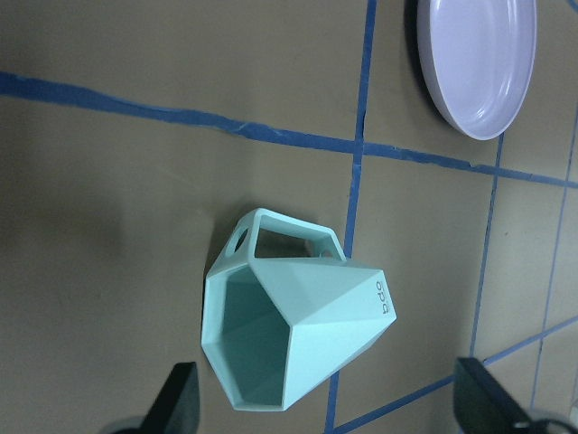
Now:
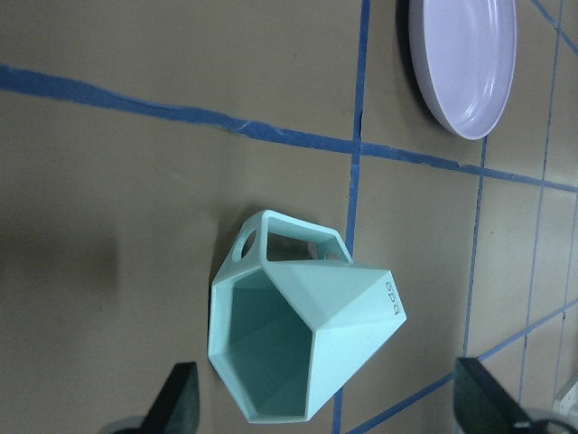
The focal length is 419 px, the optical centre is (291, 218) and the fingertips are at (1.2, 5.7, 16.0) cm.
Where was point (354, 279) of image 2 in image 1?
[341, 278]
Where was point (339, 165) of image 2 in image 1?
[339, 164]
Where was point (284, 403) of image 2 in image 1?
[267, 393]
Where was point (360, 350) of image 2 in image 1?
[342, 346]
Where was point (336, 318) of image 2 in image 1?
[317, 315]
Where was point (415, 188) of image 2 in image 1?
[422, 188]
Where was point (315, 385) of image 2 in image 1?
[292, 378]
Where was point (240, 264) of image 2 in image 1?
[232, 259]
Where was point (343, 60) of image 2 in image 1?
[346, 61]
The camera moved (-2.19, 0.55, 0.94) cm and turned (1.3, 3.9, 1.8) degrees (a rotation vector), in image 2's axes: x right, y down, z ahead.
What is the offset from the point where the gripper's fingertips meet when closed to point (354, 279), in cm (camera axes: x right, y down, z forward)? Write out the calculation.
Same point in image 1: (341, 278)
Lens distortion: small
Without the rotation = (341, 278) rotated by (-1.3, -3.9, -1.8) degrees = (314, 286)
Disparity in x = 314 − 354 = -40 px
Pixels from centre = 314 − 291 = 23 px
Depth = (focal length × move right − pixels from centre × move ahead) / disparity = (419 × (-2.19) − 23 × 0.94) / (-40) = (-917.61 − 21.62) / (-40) = -939.23 / (-40) = 23.5 cm
Right of the camera = (x − centre x) × depth / focal length = (354 − 291) × 23.5 / 419 = 3.5 cm
Down from the camera = (y − centre y) × depth / focal length = (279 − 218) × 23.5 / 419 = 3.4 cm
From the fingertips = (right, down, depth) − fingertips = (3.5, 3.4, 23.5) − (1.2, 5.7, 16.0) = (2.3, -2.3, 7.5) cm
Between the fingers? no
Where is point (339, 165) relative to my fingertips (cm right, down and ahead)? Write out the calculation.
Same point in image 1: (339, 164)
Lens distortion: small
Without the rotation = (339, 164) rotated by (-1.3, -3.9, -1.8) degrees = (309, 173)
Disparity in x = 309 − 339 = -30 px
Pixels from centre = 309 − 291 = 18 px
Depth = (focal length × move right − pixels from centre × move ahead) / disparity = (419 × (-2.19) − 18 × 0.94) / (-30) = (-917.61 − 16.92) / (-30) = -934.53 / (-30) = 31.2 cm
Right of the camera = (x − centre x) × depth / focal length = (339 − 291) × 31.2 / 419 = 3.6 cm
Down from the camera = (y − centre y) × depth / focal length = (165 − 218) × 31.2 / 419 = -3.9 cm
From the fingertips = (right, down, depth) − fingertips = (3.6, -3.9, 31.2) − (1.2, 5.7, 16.0) = (2.4, -9.6, 15.2) cm
Between the fingers? no
